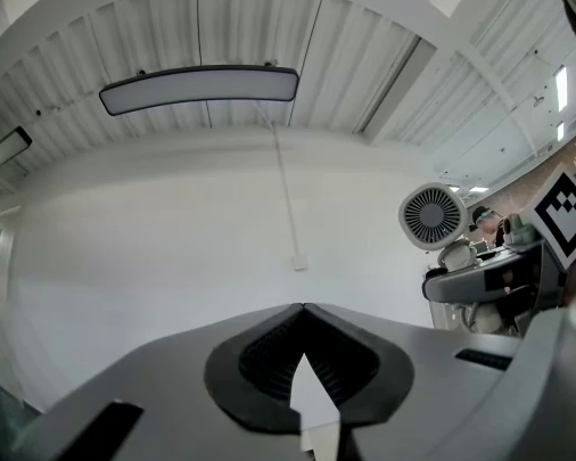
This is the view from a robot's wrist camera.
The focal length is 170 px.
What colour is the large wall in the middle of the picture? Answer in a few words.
White
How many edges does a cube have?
12 edges
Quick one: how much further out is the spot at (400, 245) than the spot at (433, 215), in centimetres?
roughly 92.8 cm
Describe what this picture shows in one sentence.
A wide-angle view looks up past dark gripper parts at a big plain wall and a ceiling with lights, with a round vented device and a black-and-white marker on the right.
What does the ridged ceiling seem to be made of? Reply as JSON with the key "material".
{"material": "metal"}
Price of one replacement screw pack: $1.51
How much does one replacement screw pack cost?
$1.51
